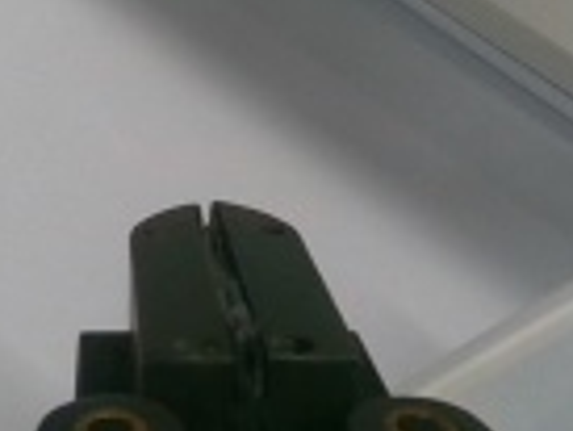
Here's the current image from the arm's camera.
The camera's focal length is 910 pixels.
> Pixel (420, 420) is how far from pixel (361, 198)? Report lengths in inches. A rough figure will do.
4
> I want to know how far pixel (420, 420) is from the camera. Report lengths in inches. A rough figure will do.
3
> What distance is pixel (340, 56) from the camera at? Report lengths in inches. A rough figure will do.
8
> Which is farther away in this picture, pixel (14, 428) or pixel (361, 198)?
pixel (361, 198)
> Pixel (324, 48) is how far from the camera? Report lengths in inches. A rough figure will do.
8
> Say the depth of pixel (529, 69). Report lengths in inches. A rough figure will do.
8
